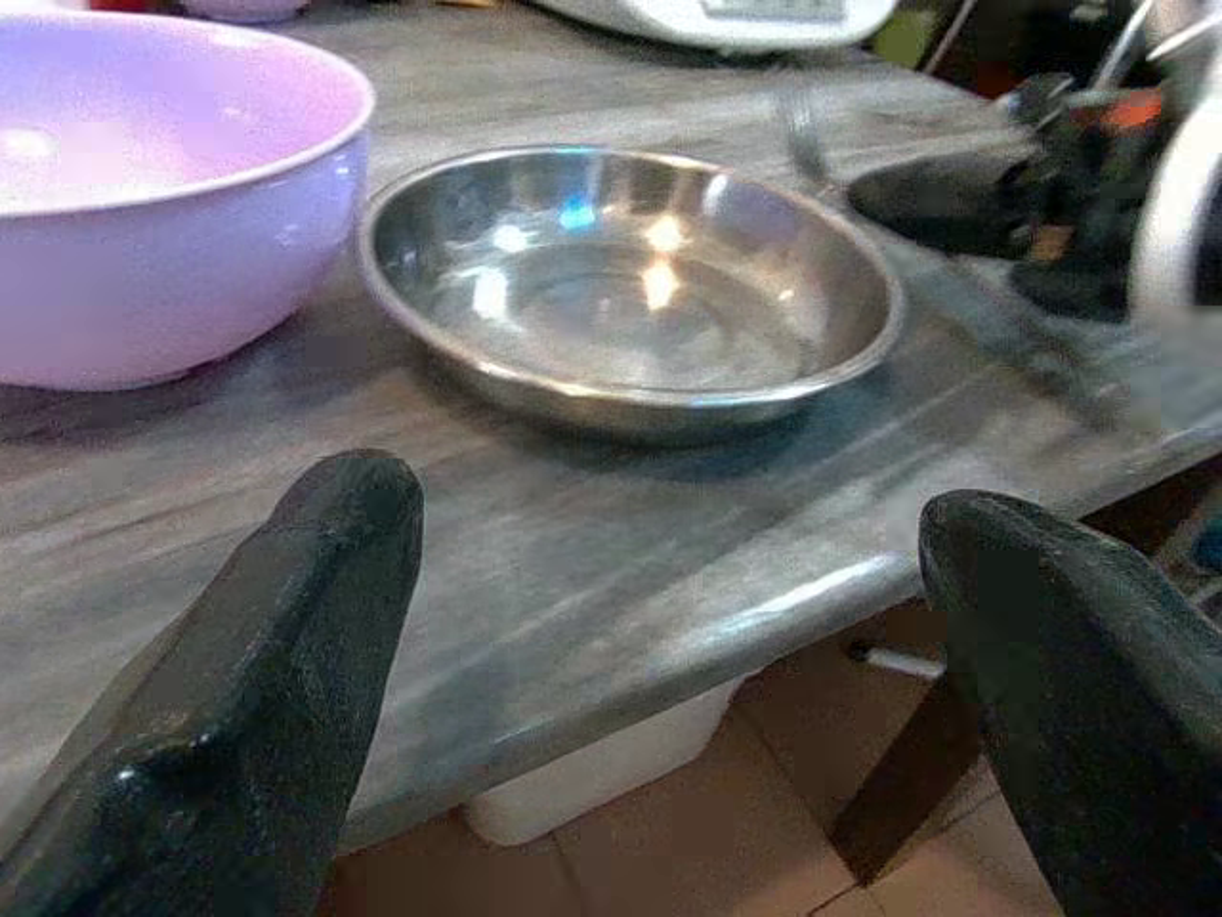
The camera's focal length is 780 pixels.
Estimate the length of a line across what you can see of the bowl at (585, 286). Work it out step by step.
True size ≈ 14.0 cm
Endpoints: (362, 249), (895, 338)
Apparent size = √((895 − 362)² + (338 − 249)²) = 540 px
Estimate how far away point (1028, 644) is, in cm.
7.6
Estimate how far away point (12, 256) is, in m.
0.14
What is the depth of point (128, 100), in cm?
22.5
